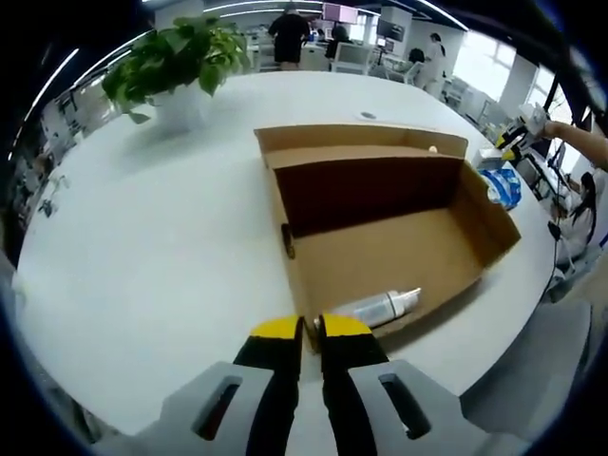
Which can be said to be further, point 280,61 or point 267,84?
point 280,61

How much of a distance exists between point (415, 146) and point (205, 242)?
1.314ft

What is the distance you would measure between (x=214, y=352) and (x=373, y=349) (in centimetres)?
16.6

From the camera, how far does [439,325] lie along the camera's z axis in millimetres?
180

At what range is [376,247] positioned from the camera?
0.770 ft

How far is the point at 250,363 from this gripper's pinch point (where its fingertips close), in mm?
67

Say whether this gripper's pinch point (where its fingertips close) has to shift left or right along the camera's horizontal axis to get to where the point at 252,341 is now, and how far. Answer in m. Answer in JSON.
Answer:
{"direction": "left", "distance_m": 0.024}

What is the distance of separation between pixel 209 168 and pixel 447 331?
424 millimetres

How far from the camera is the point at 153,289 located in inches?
7.04

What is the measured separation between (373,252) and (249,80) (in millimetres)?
830

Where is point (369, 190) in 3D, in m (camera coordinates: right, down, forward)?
(0.069, -0.043, 0.232)

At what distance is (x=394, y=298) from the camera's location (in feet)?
0.56

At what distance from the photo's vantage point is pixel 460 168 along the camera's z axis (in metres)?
0.24

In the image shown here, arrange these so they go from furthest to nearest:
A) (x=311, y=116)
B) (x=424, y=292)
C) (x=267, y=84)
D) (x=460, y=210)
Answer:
(x=267, y=84)
(x=311, y=116)
(x=460, y=210)
(x=424, y=292)

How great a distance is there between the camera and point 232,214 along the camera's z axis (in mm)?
250

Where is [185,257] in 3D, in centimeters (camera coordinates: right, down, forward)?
(-15.3, 3.8, 20.8)

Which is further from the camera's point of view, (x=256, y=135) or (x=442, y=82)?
(x=442, y=82)

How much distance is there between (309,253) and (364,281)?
6.9 cm

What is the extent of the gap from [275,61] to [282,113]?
256.7cm

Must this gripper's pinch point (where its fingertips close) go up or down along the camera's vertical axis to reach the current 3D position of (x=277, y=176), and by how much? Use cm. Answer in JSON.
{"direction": "up", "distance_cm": 9.7}

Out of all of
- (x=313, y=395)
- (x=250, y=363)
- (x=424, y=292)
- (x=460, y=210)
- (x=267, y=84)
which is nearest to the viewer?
(x=250, y=363)

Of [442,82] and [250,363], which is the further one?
[442,82]

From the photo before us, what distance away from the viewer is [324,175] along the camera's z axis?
19.7 centimetres

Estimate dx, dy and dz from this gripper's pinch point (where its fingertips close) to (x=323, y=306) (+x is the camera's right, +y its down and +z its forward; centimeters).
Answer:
(1.4, 3.0, 6.6)

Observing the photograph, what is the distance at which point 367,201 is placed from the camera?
246mm

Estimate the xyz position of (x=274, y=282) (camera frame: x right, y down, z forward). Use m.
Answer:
(-0.040, 0.059, 0.204)

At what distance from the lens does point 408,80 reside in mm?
2303
